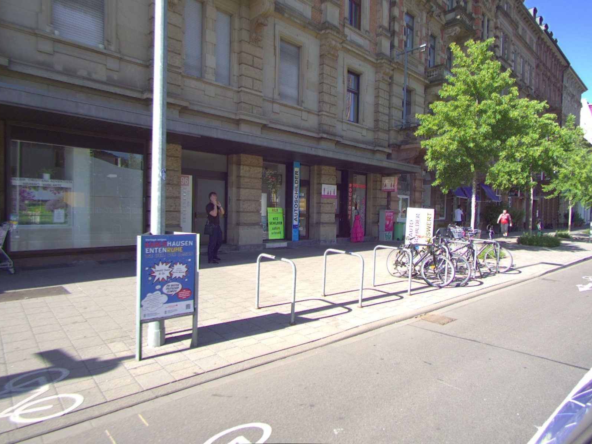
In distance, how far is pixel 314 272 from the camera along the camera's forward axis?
28.4 feet

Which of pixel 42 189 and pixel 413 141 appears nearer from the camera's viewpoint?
pixel 42 189

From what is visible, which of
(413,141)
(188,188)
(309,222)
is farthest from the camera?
(413,141)

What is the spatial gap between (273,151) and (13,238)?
708 cm

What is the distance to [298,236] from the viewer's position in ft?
46.0

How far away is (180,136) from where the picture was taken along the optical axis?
9.44m

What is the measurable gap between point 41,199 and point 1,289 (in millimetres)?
2986

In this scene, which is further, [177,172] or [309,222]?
[309,222]

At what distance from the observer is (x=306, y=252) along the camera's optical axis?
39.0ft

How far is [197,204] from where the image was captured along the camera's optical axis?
11.4 meters

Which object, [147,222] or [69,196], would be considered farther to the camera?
[147,222]

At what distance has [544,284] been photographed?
8631 millimetres

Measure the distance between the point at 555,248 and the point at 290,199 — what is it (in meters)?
12.0

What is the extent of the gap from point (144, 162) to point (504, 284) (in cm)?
932

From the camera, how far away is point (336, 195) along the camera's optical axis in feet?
52.7

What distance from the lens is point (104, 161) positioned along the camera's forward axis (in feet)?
47.2

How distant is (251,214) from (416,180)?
444 inches

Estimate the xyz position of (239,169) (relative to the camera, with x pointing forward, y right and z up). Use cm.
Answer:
(1196, -185, 165)

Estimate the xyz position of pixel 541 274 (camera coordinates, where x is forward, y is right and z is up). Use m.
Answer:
(10.24, 6.69, -1.38)

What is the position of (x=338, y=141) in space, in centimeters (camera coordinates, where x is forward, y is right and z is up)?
(1562, 179, 328)

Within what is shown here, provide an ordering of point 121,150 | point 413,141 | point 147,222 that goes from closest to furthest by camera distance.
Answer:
point 121,150
point 147,222
point 413,141

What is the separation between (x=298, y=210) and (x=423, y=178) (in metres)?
9.54

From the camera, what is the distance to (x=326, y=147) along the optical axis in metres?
14.7
